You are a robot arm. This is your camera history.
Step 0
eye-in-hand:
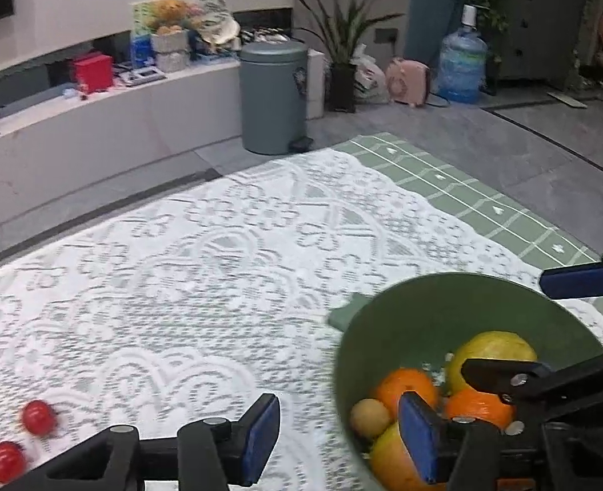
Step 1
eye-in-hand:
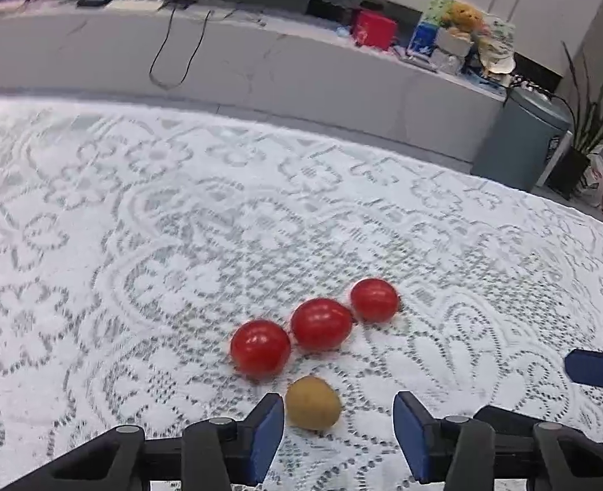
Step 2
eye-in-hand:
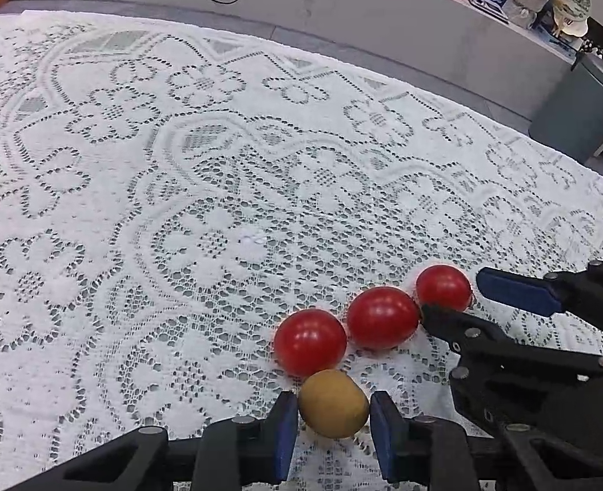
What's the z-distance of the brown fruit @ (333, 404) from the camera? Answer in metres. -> The scene depth at the brown fruit @ (333, 404) is 0.140 meters.
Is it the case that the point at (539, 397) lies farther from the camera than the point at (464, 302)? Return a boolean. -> false
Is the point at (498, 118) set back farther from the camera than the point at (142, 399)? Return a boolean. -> true
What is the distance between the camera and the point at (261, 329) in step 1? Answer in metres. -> The point at (261, 329) in step 1 is at a depth of 0.217 meters.
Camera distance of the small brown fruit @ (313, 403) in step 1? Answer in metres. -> In camera coordinates, the small brown fruit @ (313, 403) in step 1 has a depth of 0.194 meters.
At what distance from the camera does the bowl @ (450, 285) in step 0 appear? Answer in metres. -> The bowl @ (450, 285) in step 0 sits 0.297 meters from the camera.
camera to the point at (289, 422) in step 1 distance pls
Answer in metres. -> Along the camera's viewing axis, the point at (289, 422) in step 1 is 0.204 meters out.
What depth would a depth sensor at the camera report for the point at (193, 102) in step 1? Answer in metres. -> The scene depth at the point at (193, 102) in step 1 is 1.410 meters.
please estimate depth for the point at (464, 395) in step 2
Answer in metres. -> Looking through the camera, the point at (464, 395) in step 2 is about 0.150 meters away.
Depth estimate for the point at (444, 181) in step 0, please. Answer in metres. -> The distance from the camera to the point at (444, 181) in step 0 is 0.581 meters.
